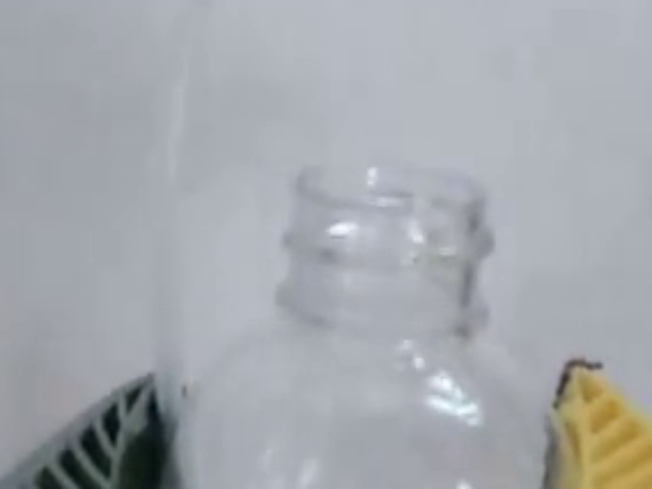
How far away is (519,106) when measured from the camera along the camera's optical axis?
9.53 inches

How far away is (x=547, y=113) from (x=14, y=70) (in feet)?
0.40

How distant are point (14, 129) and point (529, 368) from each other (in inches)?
4.96

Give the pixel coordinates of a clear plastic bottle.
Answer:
[352,483]

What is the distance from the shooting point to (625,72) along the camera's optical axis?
24.6cm

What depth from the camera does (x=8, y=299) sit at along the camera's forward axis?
0.22m

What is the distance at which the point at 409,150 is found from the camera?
23.8 centimetres

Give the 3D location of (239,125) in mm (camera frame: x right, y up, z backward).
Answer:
(-20, 27, -236)

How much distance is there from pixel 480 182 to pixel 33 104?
0.10m

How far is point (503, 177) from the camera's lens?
23.8 cm

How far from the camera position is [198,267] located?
22.8 cm

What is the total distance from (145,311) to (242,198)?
0.03 m

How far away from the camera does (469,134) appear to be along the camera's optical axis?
240 millimetres

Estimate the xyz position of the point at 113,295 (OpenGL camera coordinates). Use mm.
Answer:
(-46, -11, -225)

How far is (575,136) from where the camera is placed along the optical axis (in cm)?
24.2
